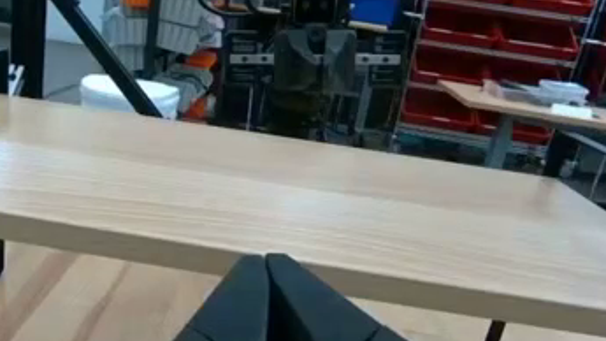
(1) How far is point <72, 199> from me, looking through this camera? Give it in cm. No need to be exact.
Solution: Estimated at 23 cm.
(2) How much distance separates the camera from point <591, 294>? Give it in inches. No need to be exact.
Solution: Estimated at 10 in.
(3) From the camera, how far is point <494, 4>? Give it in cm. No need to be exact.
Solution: Point <494, 4> sits about 414 cm away.
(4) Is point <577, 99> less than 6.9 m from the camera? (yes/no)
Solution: Yes.
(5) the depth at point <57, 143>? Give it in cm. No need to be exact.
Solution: Roughly 30 cm.
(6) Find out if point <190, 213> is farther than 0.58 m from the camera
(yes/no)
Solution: No.
